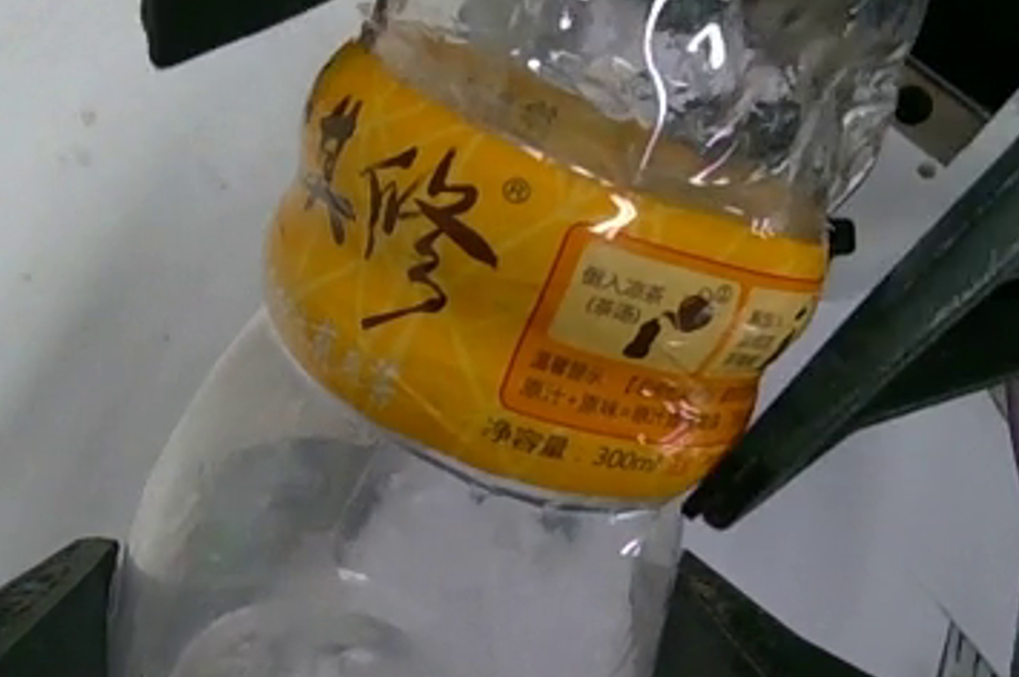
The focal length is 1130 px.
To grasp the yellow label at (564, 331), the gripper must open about 0.029 metres.
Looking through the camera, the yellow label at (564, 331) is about 0.099 metres away.
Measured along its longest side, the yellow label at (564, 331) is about 0.050 metres.
